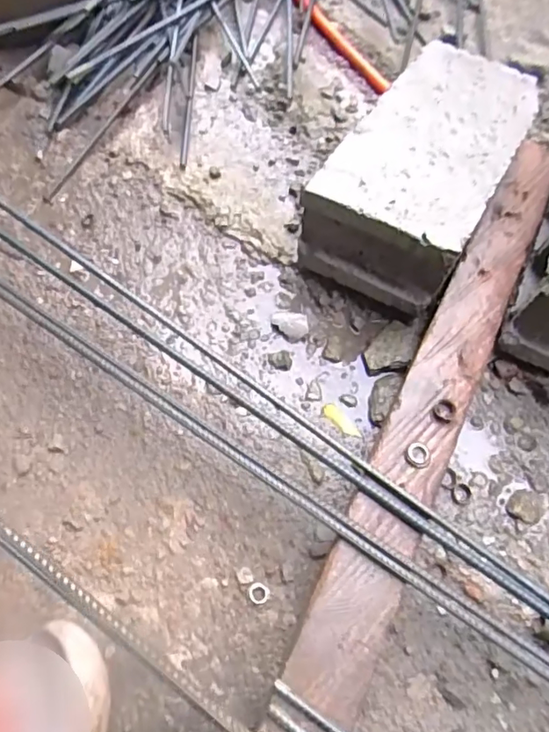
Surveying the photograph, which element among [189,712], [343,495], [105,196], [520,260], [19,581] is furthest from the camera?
[105,196]

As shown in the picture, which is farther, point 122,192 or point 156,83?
point 156,83

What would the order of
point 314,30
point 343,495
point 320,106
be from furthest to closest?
point 314,30, point 320,106, point 343,495

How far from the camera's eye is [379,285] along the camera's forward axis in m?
0.679

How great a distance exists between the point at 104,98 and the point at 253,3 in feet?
1.123

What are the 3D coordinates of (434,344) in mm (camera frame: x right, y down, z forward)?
(187, -25, 622)

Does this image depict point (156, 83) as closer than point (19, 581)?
No

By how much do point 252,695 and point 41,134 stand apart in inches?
33.76

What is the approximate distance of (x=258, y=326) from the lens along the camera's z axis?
70.3 cm

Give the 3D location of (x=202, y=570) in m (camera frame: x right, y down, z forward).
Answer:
(-0.077, 0.218, 0.545)

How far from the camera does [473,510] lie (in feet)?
1.948

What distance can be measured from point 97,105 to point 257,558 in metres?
0.784

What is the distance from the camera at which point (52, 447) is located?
0.600 metres

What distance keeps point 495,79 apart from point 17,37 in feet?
2.577

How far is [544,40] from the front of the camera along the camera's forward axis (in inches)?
39.03

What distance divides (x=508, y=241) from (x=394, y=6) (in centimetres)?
63.7

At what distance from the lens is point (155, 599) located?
0.522 m

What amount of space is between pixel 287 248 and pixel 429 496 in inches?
15.99

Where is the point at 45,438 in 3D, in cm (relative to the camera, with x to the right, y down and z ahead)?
(-26.8, 8.6, 60.2)

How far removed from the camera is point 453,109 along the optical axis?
712 millimetres

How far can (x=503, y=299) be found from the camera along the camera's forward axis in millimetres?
665

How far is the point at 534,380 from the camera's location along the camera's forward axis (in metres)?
0.656

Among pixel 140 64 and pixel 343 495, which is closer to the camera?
pixel 343 495
